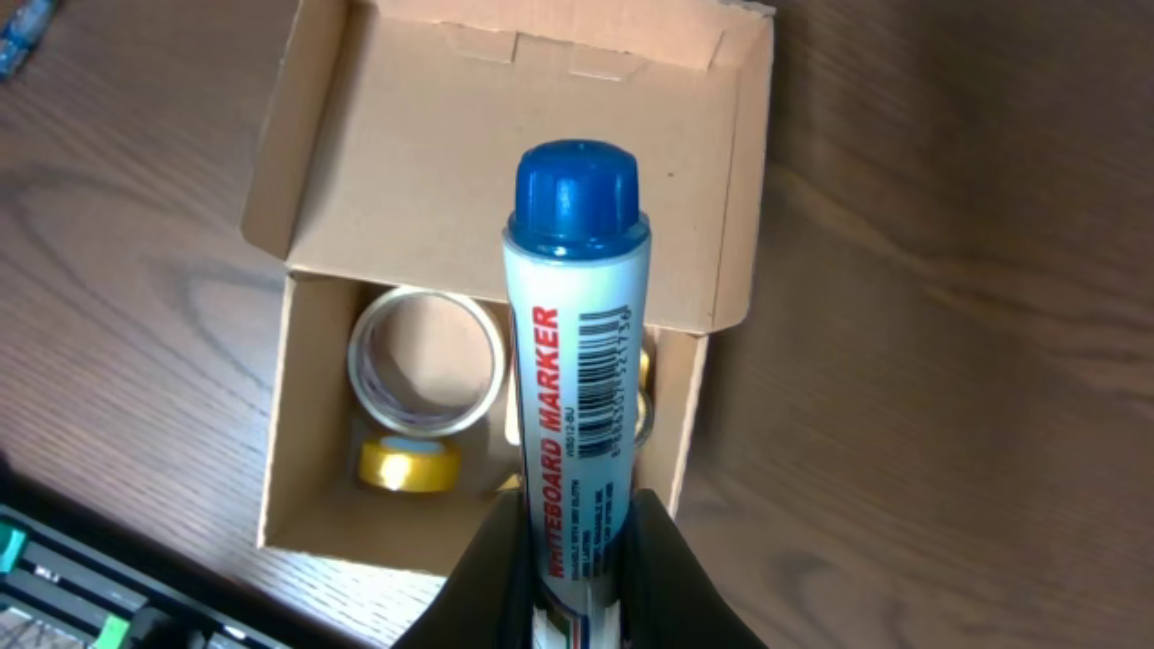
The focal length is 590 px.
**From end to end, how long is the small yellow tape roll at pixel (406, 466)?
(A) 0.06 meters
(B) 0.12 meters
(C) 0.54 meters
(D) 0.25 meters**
A

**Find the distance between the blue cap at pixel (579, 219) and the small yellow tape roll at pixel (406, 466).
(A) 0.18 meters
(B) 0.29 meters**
B

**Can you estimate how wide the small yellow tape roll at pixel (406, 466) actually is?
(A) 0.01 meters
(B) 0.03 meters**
B

